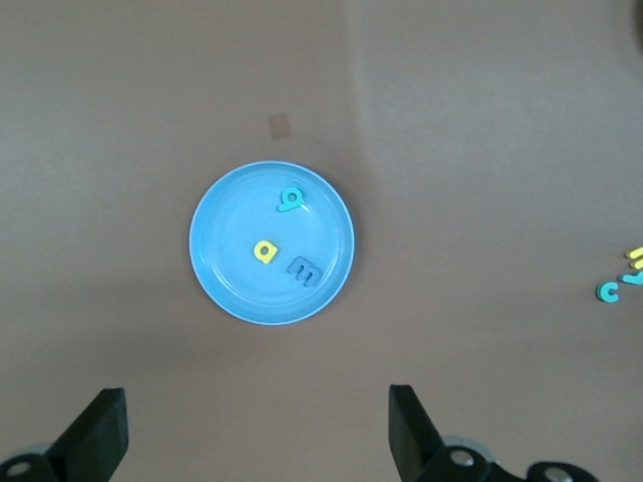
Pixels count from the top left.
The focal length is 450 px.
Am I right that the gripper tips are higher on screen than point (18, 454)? yes
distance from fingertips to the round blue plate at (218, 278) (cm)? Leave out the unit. 39.3
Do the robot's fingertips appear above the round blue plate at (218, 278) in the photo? no
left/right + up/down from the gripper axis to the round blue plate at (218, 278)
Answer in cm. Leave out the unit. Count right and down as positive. -7.6, 3.5
